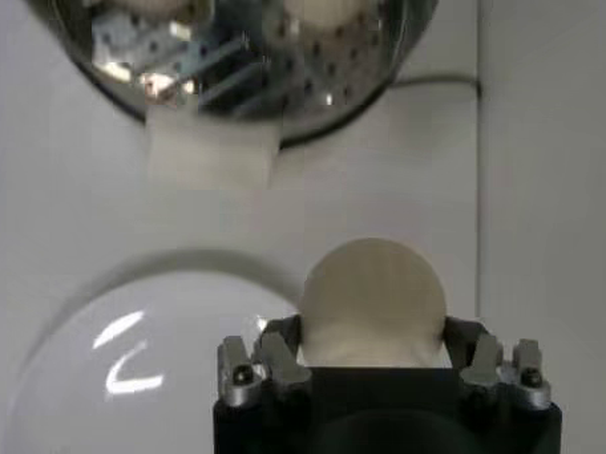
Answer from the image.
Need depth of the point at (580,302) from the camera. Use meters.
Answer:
About 0.347 m.
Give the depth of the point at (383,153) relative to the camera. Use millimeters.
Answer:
About 510 mm.
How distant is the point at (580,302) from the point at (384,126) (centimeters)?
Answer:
About 28.4 cm.
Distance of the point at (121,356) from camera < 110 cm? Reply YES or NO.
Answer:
YES.
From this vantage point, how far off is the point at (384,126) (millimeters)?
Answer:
About 513 mm.
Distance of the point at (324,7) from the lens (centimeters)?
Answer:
About 34.8 cm.
